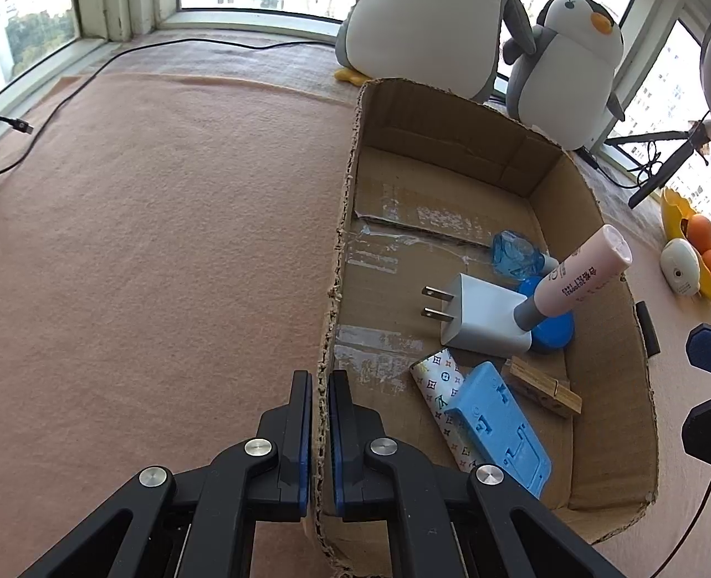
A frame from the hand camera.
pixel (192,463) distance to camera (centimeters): 12.1
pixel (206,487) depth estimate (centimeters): 6.0
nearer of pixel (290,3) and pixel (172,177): pixel (172,177)
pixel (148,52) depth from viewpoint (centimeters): 29.7
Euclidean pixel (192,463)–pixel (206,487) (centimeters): 7.8
